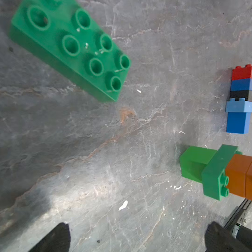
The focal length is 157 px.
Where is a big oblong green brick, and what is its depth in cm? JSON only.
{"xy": [72, 44], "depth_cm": 8.4}
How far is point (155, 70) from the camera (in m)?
0.160
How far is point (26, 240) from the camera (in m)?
0.100
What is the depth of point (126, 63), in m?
0.109
